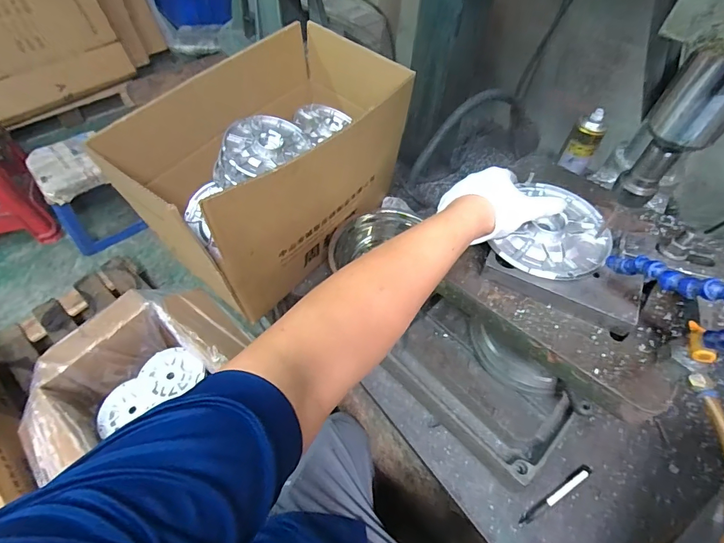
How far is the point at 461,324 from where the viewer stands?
0.687 m

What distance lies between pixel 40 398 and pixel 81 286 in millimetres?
729

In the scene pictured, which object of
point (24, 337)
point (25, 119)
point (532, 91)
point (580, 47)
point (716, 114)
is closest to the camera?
point (716, 114)

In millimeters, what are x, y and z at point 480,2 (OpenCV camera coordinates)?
(213, -484, 708)

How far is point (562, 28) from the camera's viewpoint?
103.7cm

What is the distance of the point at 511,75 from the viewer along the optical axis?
1160 millimetres

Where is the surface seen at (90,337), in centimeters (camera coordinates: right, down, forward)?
(-57.6, 14.0, 85.4)

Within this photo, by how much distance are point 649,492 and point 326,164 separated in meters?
0.679

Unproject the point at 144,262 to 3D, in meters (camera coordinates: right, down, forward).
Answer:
(-0.869, -0.039, 1.598)

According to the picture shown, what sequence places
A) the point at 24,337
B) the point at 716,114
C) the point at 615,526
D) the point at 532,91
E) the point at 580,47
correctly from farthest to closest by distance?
the point at 24,337 > the point at 532,91 > the point at 580,47 > the point at 615,526 > the point at 716,114

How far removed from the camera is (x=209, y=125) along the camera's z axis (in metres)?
0.749

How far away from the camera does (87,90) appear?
6.173 feet

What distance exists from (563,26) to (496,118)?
0.881 ft

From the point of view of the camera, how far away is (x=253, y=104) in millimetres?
788

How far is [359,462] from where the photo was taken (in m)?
0.654

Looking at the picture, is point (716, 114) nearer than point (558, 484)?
Yes

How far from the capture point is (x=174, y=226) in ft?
2.336

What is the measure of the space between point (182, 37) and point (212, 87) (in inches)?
59.84

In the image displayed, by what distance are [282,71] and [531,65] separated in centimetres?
74.3

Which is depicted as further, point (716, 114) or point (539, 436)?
point (539, 436)

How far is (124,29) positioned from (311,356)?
245.9 cm

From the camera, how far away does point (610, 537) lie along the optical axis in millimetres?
586

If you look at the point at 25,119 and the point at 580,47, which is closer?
the point at 580,47
